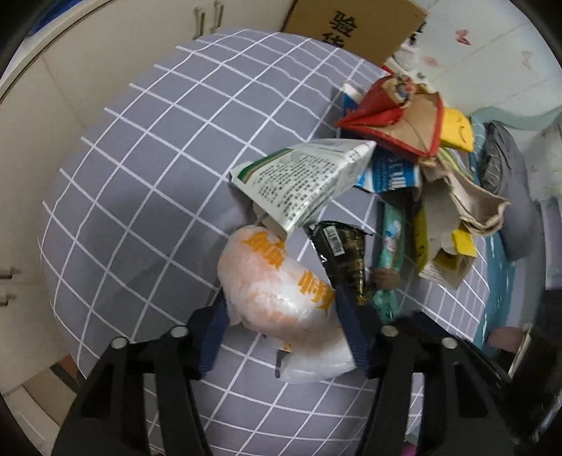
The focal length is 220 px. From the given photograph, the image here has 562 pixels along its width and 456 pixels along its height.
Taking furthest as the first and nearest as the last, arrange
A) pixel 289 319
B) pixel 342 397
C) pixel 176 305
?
pixel 342 397, pixel 176 305, pixel 289 319

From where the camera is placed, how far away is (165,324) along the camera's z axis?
116 mm

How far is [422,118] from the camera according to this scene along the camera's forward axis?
4.97 inches

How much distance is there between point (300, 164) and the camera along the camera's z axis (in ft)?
0.39

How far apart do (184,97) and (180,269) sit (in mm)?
138

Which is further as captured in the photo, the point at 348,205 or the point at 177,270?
the point at 348,205

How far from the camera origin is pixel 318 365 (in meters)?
0.11

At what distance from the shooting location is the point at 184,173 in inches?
5.27

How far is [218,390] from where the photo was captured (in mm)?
118

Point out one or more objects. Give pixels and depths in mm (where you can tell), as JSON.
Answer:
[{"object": "grey checked cloth", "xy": [147, 168], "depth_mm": 126}, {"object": "cardboard box", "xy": [355, 25]}]

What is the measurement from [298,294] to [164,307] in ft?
0.29

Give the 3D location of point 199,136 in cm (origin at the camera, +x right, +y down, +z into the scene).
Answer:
(-6.2, -7.3, 14.0)

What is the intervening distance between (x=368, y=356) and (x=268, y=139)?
0.15m

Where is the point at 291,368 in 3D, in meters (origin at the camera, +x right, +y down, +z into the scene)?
(0.005, 0.085, 0.118)

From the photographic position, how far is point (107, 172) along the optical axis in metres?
0.12

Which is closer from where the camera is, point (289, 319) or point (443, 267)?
point (289, 319)

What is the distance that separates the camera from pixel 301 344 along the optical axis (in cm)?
10.7

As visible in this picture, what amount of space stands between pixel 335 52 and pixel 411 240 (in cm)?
25.9
